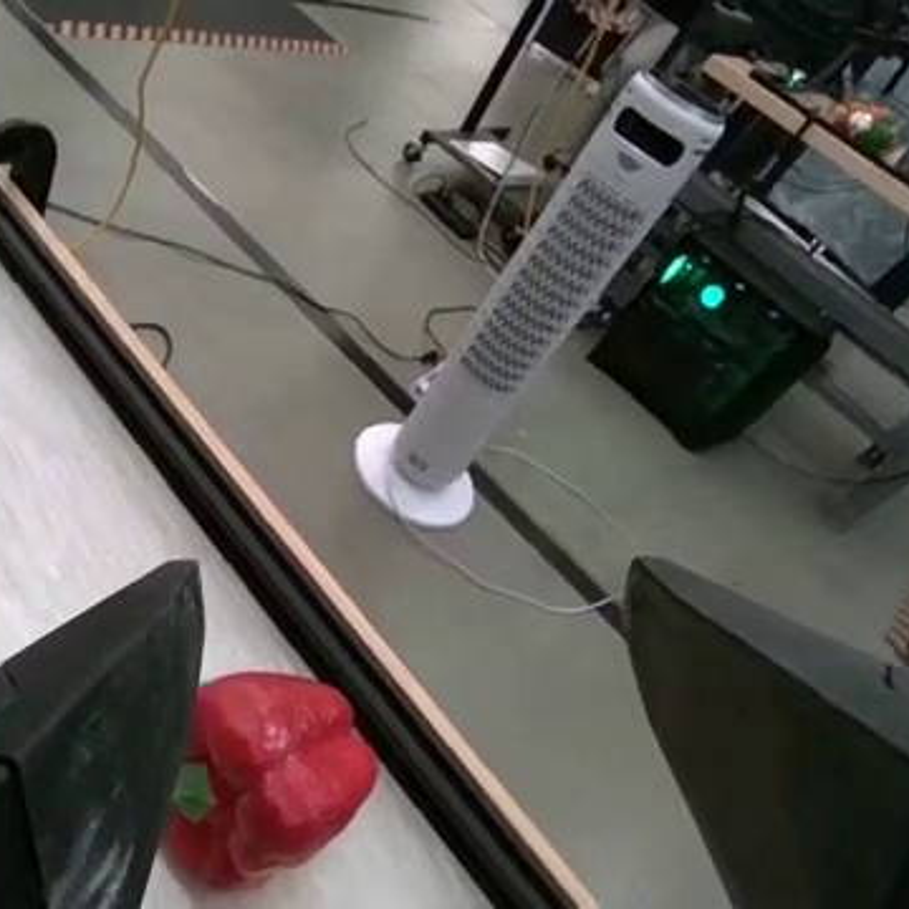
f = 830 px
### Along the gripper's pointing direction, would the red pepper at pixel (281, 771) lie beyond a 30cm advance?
no

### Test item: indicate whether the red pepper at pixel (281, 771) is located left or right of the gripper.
left

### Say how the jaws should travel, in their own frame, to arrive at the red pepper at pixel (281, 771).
left 3.1cm, down 14.1cm, forward 12.9cm

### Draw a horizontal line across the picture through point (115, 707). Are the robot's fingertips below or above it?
above

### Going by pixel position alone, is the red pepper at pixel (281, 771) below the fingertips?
yes

